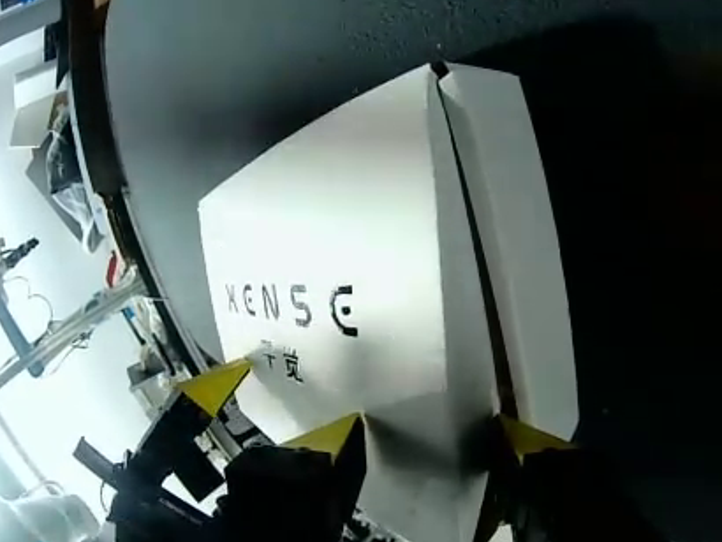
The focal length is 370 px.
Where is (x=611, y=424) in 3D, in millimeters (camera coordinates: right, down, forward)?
(103, 66, 120)

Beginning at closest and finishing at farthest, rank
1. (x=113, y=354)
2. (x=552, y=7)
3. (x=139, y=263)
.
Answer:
(x=552, y=7)
(x=139, y=263)
(x=113, y=354)

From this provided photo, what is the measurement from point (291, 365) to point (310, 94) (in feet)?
0.41

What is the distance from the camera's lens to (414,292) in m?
0.08

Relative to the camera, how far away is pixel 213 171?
0.918 feet

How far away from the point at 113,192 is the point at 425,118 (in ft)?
4.62

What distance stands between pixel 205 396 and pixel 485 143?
166mm

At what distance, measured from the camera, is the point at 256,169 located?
14.4 cm

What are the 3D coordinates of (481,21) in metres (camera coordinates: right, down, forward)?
(0.035, -0.081, 0.095)

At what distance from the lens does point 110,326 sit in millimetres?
2503

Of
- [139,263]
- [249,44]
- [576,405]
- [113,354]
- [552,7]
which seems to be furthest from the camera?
[113,354]

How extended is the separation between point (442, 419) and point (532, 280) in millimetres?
44

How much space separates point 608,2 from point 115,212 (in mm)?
1422

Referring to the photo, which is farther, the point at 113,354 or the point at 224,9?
the point at 113,354

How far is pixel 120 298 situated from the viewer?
117.9 centimetres

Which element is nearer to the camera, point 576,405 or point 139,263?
point 576,405

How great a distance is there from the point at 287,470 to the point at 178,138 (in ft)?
1.13

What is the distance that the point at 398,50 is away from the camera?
12.2cm

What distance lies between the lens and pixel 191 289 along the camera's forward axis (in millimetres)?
504

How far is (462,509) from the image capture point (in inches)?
3.49

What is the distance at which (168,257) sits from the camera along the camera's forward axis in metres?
0.55

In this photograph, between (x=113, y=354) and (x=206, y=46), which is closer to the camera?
(x=206, y=46)

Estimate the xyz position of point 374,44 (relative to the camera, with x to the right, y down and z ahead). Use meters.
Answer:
(0.002, -0.090, 0.128)
